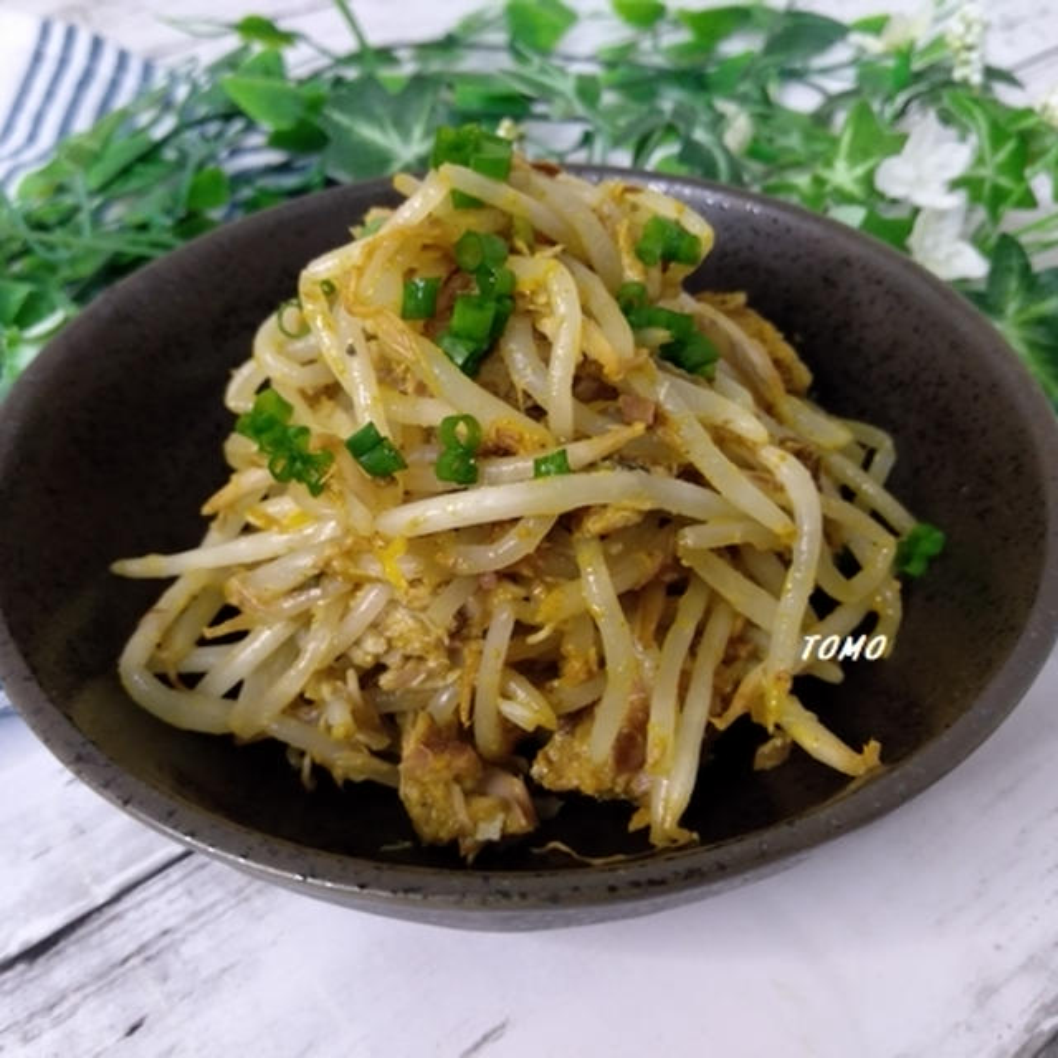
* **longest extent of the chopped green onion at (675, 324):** 2 cm.
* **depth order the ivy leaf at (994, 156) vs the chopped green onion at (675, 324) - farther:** The ivy leaf.
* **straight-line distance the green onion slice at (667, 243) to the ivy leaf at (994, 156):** 12 cm.
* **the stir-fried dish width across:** 12 cm.
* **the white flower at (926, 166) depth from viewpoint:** 39 cm.
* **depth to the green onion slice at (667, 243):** 31 cm.
